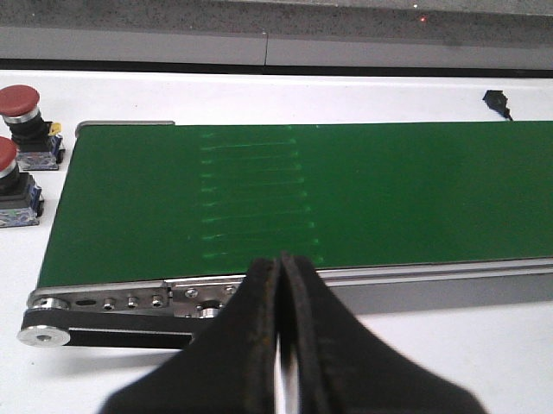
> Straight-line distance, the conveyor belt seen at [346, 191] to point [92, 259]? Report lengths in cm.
About 18.7 centimetres
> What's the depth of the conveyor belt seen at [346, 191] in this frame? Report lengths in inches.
About 13.1 inches
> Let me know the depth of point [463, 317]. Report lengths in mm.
About 346 millimetres
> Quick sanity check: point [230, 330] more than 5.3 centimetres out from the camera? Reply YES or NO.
YES
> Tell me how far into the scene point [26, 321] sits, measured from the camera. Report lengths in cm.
About 24.2 centimetres
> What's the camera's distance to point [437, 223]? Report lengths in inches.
About 12.5 inches
